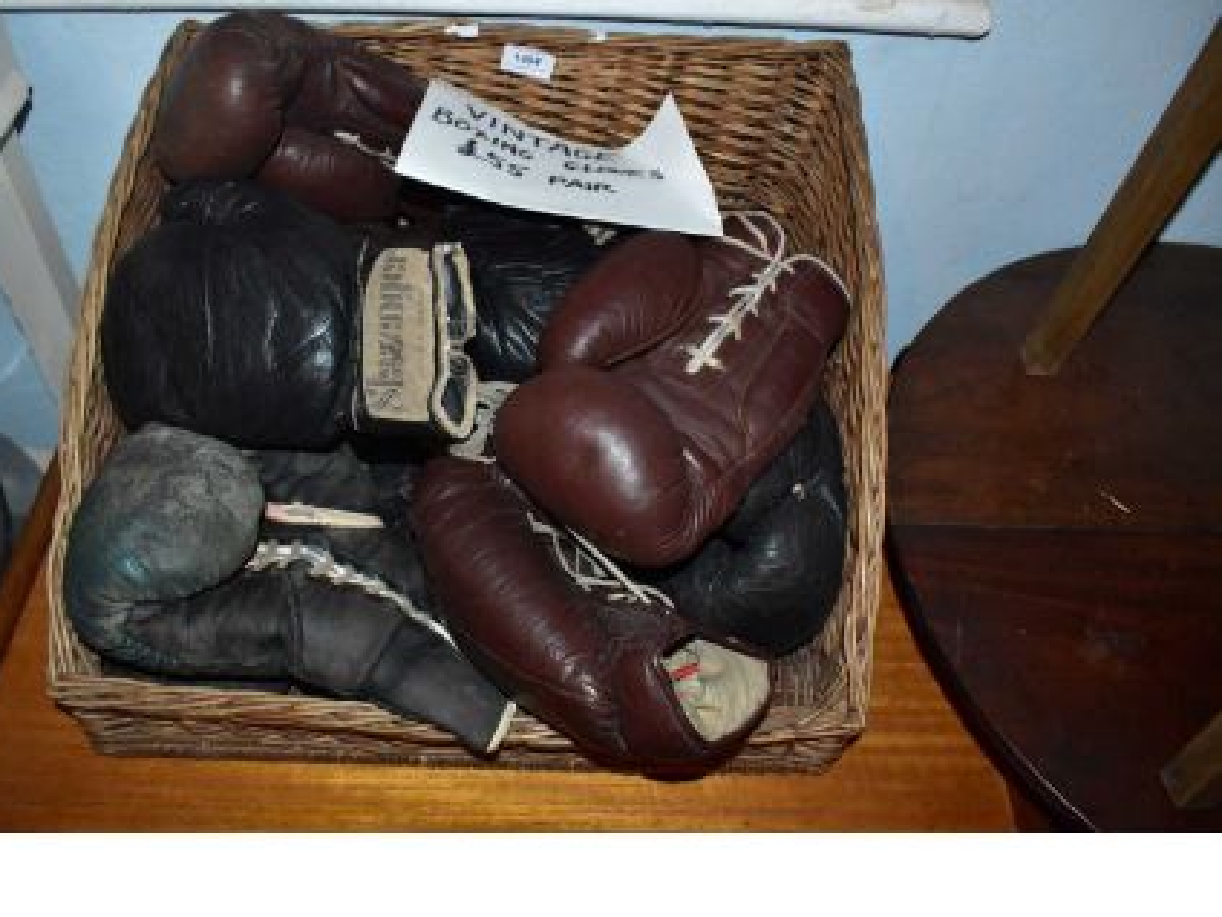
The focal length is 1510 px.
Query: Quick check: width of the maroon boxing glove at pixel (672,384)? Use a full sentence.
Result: From the image, the width of the maroon boxing glove at pixel (672,384) is estimated at 0.158 m.
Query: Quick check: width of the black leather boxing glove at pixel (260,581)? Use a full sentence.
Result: From the image, the width of the black leather boxing glove at pixel (260,581) is estimated at 0.148 m.
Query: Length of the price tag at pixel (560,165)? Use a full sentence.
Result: Tip to tip, the price tag at pixel (560,165) measures about 0.207 m.
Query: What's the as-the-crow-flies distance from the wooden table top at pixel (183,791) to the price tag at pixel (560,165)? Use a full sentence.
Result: The segment joining the wooden table top at pixel (183,791) and the price tag at pixel (560,165) has a length of 0.479 m.
